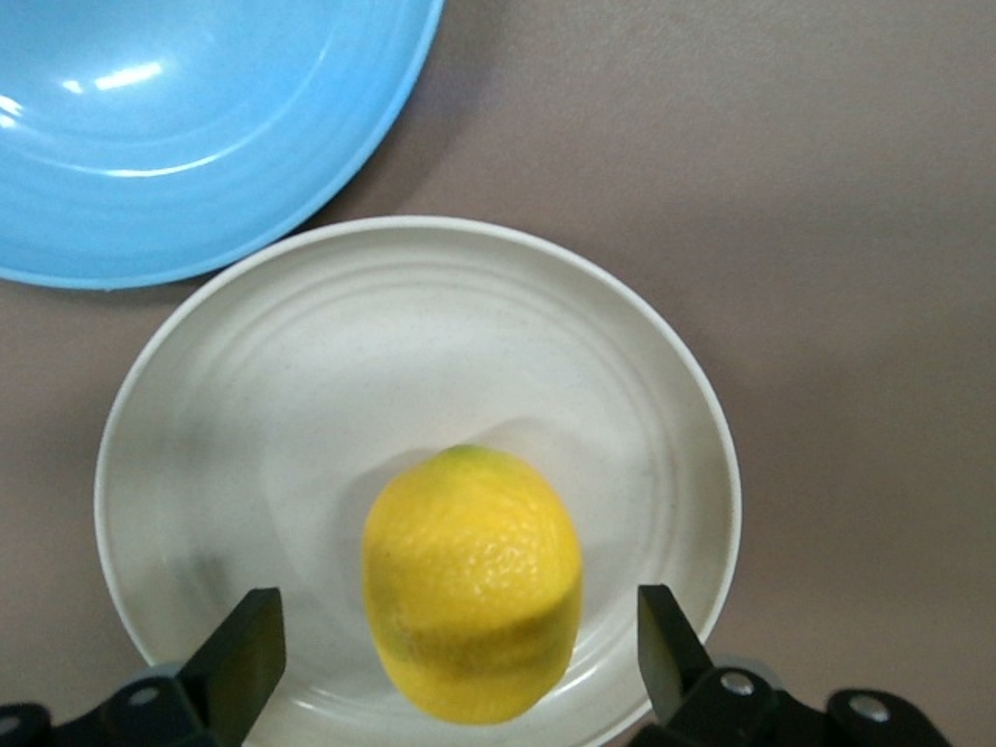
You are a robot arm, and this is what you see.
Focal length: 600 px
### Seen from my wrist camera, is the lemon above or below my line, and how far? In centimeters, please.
Target offset 1.2cm up.

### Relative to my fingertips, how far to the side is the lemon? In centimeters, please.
0.3cm to the right to line up with the lemon.

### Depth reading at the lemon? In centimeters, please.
It's roughly 16.4cm from the lens.

